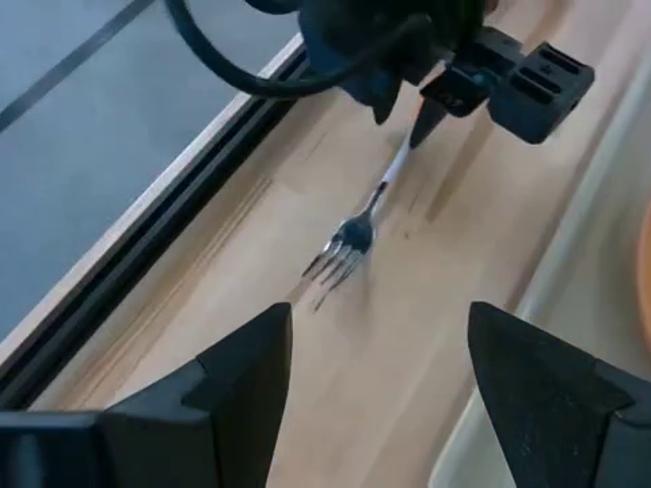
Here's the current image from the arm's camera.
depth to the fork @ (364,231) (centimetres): 29.7
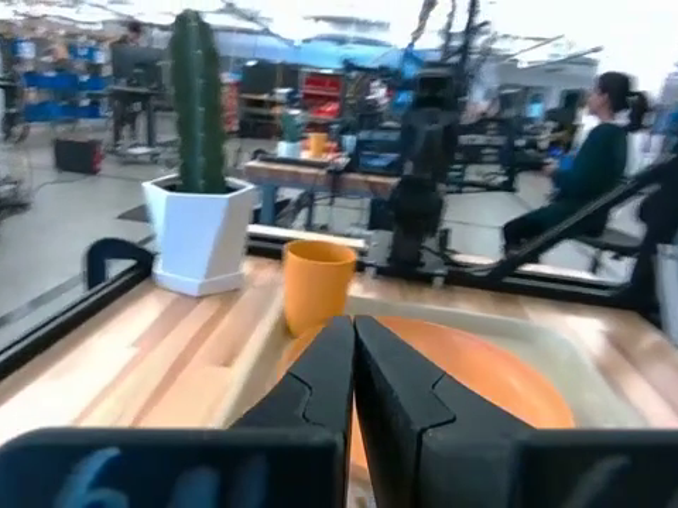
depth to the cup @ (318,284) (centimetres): 47.9
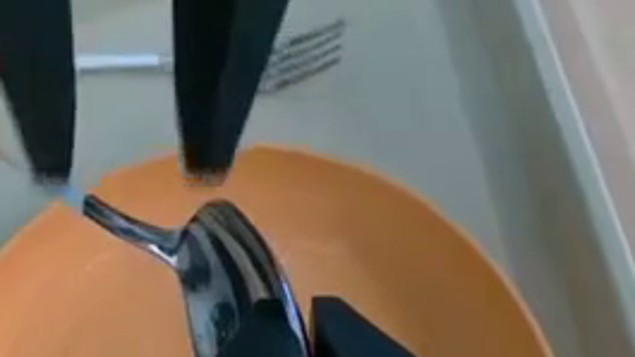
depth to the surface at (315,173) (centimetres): 31.4
